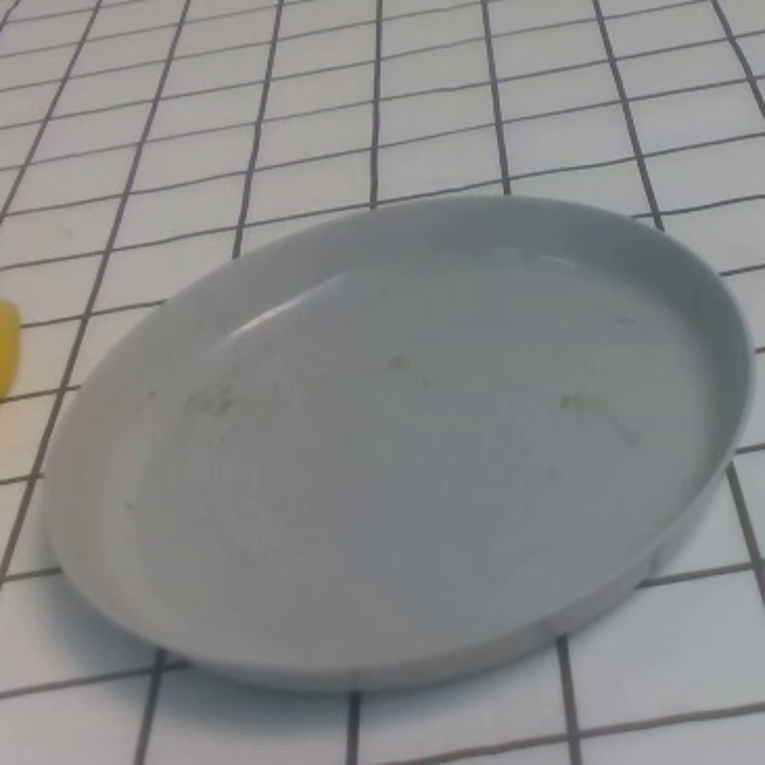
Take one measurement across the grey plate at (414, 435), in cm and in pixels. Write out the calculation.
Actual span ~ 18.6 cm
Edge pixels: (46, 496), (749, 396)
Span in the image = sqrt((749 - 46)**2 + (496 - 396)**2) = 710 px
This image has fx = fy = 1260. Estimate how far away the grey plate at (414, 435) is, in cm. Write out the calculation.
Depth = focal length * actual span / span in the image = 1260 * 18.6 / 710 = 33.0 cm
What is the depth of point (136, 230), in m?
0.47
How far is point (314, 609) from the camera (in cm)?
30.9
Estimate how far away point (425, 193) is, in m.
0.46
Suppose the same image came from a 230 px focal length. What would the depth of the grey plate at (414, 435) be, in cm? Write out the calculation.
Depth = focal length * actual span / span in the image = 230 * 18.6 / 710 = 6.0 cm
